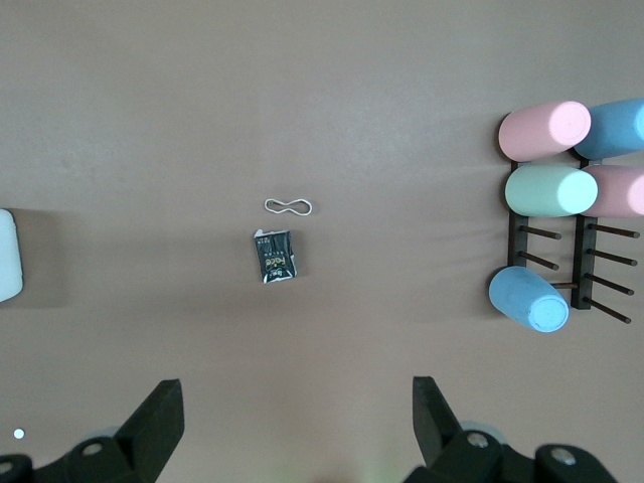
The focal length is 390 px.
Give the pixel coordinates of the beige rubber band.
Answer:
(287,205)

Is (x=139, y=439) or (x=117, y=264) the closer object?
(x=139, y=439)

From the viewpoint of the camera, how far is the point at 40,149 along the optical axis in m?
0.59

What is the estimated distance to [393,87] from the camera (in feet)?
1.87

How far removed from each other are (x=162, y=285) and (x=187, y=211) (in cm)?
12.7

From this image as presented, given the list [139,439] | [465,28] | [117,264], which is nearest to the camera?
[139,439]

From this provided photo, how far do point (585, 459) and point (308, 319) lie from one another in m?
0.55

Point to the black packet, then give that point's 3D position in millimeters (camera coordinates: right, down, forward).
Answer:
(275, 257), at (-74, 21, 588)

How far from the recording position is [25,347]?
0.64 metres

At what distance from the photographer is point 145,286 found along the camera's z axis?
623 mm

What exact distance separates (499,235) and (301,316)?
1.107 feet

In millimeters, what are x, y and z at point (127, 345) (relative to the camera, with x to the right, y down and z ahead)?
(-326, 170, 639)

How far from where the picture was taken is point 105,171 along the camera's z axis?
1.944 feet

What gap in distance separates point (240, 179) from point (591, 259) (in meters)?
0.55

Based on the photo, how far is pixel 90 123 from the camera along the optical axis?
1.906 ft

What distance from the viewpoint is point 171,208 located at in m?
0.60

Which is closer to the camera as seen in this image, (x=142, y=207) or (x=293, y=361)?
(x=142, y=207)

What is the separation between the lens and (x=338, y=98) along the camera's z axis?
1.882 ft

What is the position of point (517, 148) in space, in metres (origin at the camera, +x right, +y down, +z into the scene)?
(0.269, -0.132, 0.538)
